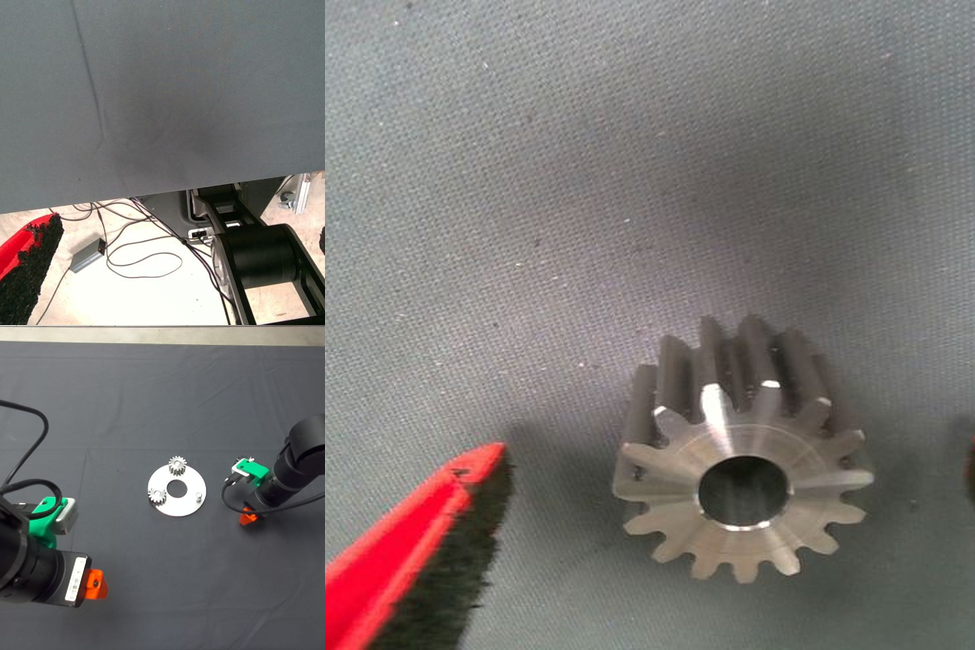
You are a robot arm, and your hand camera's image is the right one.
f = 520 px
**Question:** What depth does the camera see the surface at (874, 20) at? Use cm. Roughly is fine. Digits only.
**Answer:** 7

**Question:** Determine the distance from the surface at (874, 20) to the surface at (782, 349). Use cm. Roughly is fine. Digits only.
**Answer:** 5

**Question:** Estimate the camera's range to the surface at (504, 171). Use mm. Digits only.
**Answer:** 86

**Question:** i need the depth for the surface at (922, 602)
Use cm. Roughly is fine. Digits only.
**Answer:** 12

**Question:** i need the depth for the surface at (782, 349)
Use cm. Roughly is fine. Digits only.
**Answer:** 9

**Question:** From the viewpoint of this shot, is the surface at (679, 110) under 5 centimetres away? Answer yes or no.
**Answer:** No

